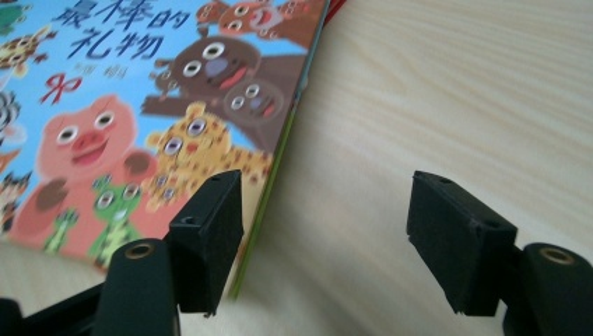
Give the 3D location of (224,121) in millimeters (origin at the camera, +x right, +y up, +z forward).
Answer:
(-36, 23, 153)

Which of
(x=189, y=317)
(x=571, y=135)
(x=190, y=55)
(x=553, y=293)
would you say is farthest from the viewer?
(x=190, y=55)

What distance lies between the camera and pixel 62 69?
0.181m

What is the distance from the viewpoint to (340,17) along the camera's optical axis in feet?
0.707

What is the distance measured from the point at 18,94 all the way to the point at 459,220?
0.761 feet

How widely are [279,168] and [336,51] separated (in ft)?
0.306

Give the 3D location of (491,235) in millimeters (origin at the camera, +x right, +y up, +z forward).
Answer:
(41, -14, 63)

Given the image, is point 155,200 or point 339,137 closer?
point 155,200

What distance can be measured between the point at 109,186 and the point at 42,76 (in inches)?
4.03

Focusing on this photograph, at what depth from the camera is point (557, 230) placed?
4.92 inches

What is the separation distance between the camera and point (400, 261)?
127mm

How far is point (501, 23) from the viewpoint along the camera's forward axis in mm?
190

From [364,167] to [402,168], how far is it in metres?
0.018

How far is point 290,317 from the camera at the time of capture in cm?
12.1

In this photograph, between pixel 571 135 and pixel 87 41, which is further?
pixel 87 41

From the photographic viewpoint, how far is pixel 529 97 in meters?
0.159

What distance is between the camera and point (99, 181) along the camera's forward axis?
0.139 metres

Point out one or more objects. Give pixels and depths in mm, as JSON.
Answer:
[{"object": "book", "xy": [140, 105], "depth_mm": 163}]
